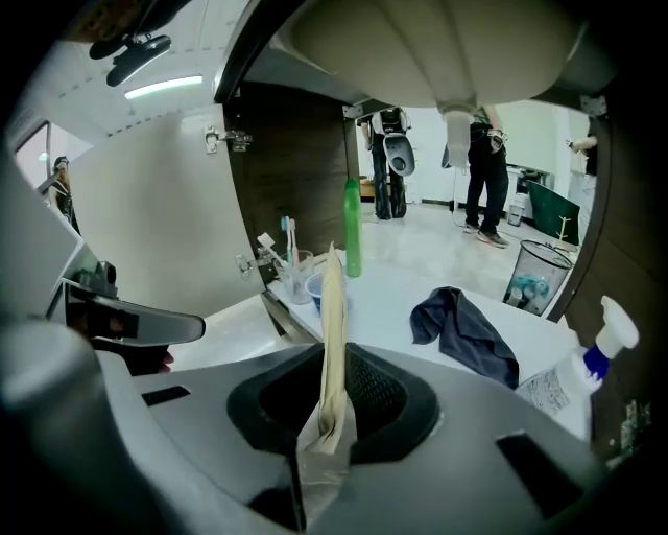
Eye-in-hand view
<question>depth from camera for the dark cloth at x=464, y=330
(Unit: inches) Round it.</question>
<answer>8 inches.</answer>
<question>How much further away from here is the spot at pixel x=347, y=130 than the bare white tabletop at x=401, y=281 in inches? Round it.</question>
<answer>3 inches.</answer>
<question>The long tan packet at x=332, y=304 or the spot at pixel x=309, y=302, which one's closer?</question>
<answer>The long tan packet at x=332, y=304.</answer>
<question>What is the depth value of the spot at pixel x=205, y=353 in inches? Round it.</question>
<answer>18 inches.</answer>
